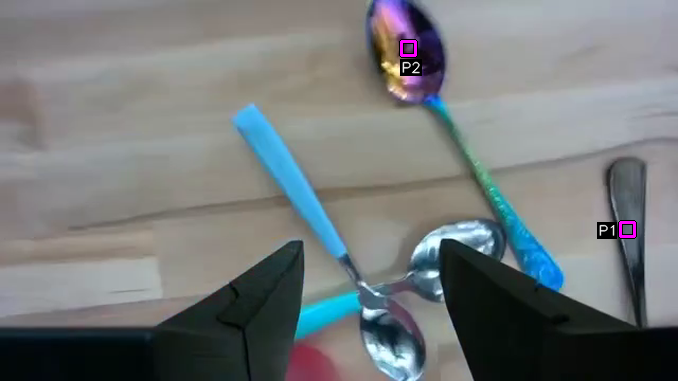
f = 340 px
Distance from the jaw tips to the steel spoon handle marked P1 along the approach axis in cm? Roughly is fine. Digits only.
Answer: 7
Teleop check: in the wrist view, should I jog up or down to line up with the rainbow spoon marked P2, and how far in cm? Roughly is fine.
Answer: up 6
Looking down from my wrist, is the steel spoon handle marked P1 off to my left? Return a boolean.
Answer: false
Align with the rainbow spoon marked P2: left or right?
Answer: right
